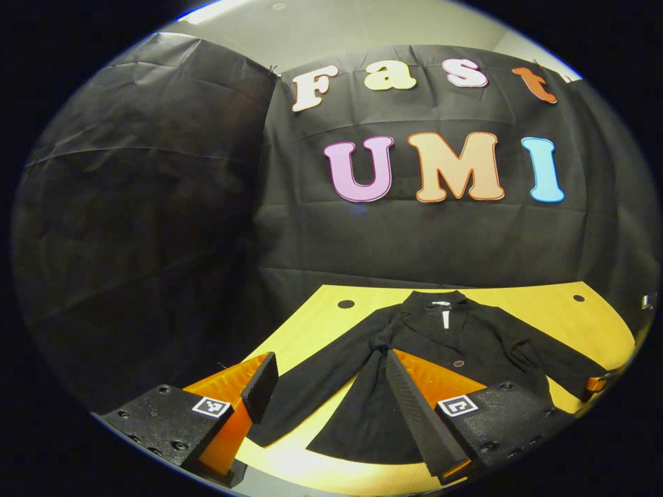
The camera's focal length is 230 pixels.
Question: Straight-line distance, point (403, 343) to point (157, 206)?
A. 733 millimetres
B. 1274 millimetres
Answer: A

Question: Let me know the depth of point (403, 343).
A. 883 millimetres
B. 406 millimetres
Answer: B

Question: i need the depth for point (352, 293)
A. 1270 millimetres
B. 207 millimetres
C. 694 millimetres
D. 379 millimetres
Answer: C

Question: Looking at this photo, what's the depth of point (233, 162)?
A. 411 millimetres
B. 784 millimetres
Answer: B

Question: Give me the depth of point (253, 133).
A. 567 millimetres
B. 234 millimetres
C. 364 millimetres
D. 881 millimetres
Answer: D

Question: Report the depth value at point (433, 105).
A. 609 millimetres
B. 1285 millimetres
C. 288 millimetres
Answer: A

Question: Find the depth of point (157, 206).
A. 1651 millimetres
B. 867 millimetres
C. 239 millimetres
D. 456 millimetres
Answer: D

